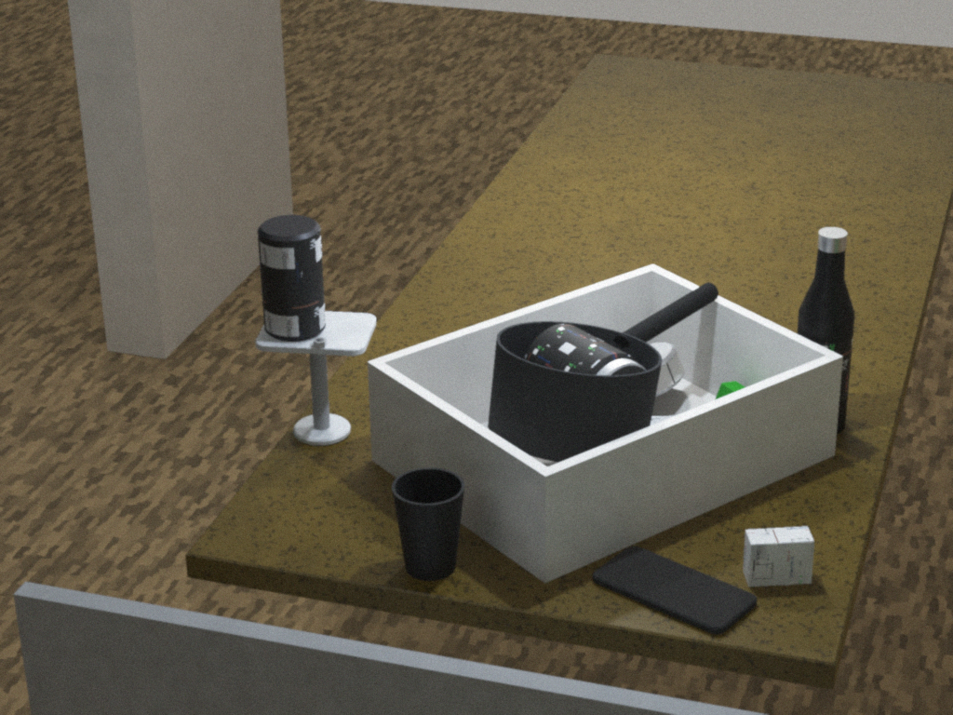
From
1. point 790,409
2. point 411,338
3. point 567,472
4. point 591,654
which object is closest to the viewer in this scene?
point 567,472

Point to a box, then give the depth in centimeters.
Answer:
[778,556], 182.2 centimeters

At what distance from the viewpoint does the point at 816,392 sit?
1999 millimetres

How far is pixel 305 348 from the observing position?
2021mm

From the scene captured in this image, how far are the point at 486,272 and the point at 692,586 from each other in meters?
0.770

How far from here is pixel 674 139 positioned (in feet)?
9.579

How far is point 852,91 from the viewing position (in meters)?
3.102

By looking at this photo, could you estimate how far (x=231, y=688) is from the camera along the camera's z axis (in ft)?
5.157

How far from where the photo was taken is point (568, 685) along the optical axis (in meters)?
1.478

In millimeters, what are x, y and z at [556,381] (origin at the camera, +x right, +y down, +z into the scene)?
(78, 23, 1865)

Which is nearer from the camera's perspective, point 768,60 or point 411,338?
point 411,338

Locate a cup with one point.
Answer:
(429, 520)

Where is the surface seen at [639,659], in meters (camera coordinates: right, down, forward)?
(0.280, 0.518, 3.272)

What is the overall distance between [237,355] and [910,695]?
1.797 meters

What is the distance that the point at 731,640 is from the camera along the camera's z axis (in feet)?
5.770

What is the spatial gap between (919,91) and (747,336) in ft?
3.798

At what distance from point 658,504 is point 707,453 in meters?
0.074

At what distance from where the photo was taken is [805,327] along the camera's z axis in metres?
2.048

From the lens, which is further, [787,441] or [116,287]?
[116,287]
